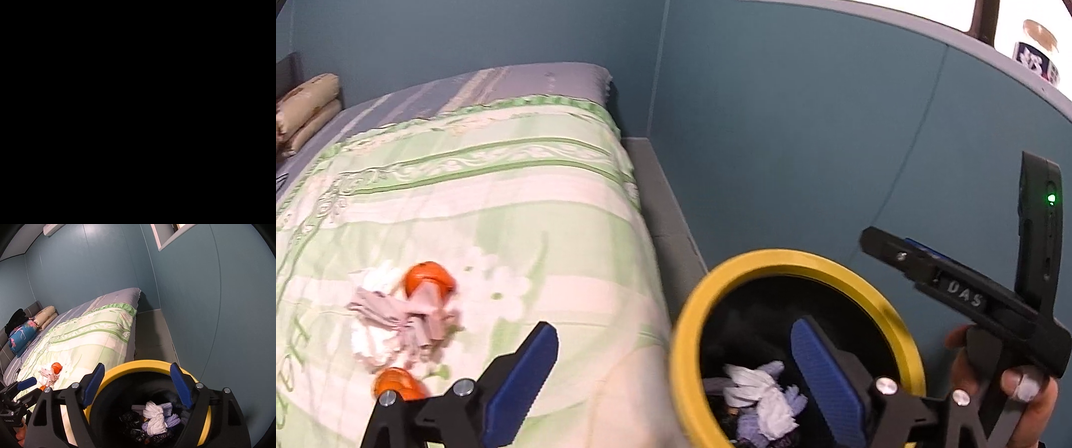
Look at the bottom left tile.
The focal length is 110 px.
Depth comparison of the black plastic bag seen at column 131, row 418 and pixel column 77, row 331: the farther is pixel column 77, row 331.
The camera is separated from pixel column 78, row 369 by 30.8 cm.
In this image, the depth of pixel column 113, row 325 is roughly 53.4 cm.
